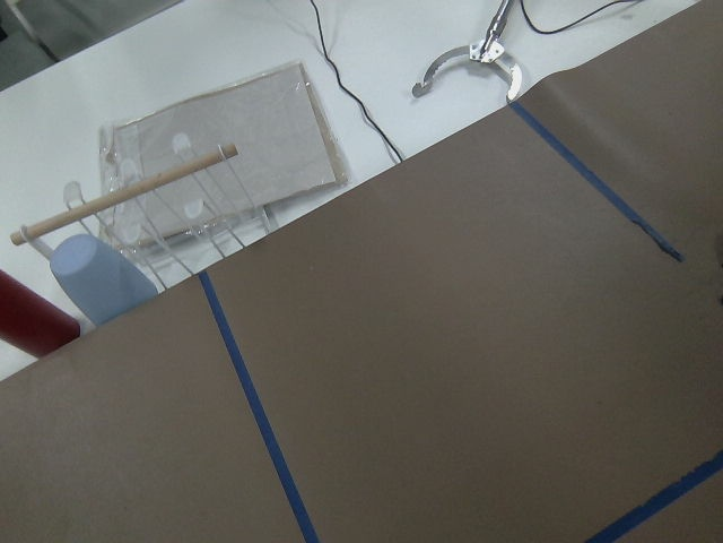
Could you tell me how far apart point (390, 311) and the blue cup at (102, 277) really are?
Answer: 30.4 centimetres.
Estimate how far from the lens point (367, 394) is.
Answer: 47.4 centimetres.
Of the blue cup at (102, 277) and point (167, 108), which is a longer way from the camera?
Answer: Point (167, 108).
